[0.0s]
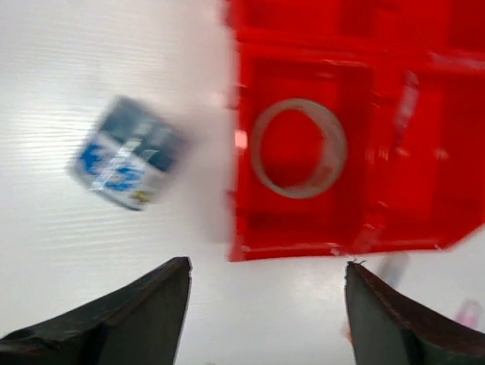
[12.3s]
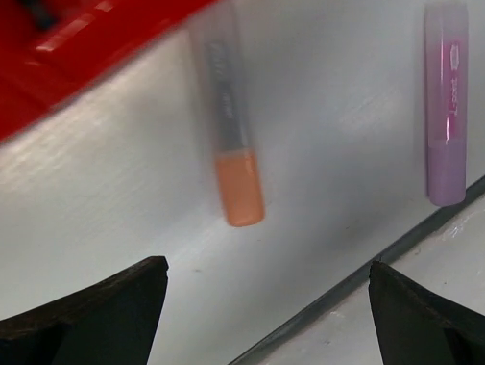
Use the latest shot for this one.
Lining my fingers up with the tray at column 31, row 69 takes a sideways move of 9.1 centimetres left.
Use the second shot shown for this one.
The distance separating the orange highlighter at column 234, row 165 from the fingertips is 8.0 centimetres.
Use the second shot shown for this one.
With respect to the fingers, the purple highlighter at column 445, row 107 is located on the right.
